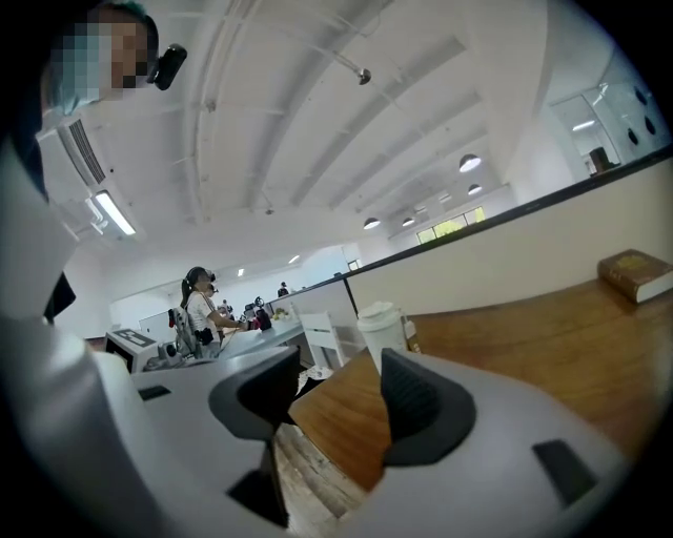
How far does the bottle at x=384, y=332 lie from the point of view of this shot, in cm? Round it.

About 26 centimetres

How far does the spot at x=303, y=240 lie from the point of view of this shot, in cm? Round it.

About 451 centimetres

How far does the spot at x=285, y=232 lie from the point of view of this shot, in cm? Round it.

About 427 centimetres

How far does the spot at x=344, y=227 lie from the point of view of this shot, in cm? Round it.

About 537 centimetres

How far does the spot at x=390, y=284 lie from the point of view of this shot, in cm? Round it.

About 72 centimetres

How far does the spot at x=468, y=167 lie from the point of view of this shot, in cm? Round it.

About 251 centimetres

